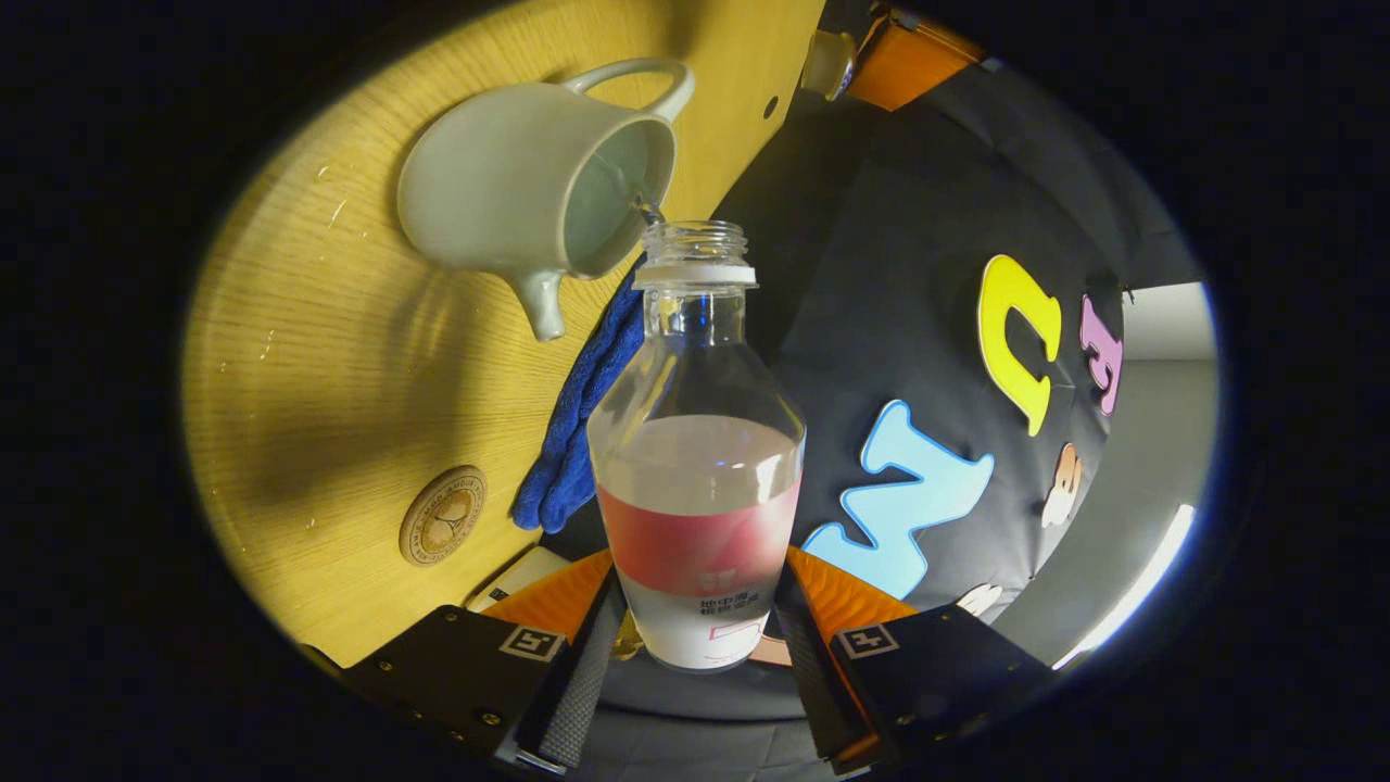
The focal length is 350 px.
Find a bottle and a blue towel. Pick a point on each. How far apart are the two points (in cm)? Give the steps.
Bottle: at (697, 427), depth ~ 7.2 cm
Blue towel: at (557, 487), depth ~ 31.3 cm
Difference across the image ~ 16.6 cm
Depth difference = 31.3 - 7.2 = 24.1 cm
Distance = sqrt(difference across the image**2 + depth difference**2) = sqrt(16.6**2 + 24.1**2) = 29.3 cm
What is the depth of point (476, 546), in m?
0.260
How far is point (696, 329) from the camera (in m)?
0.077
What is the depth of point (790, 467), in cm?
7.6
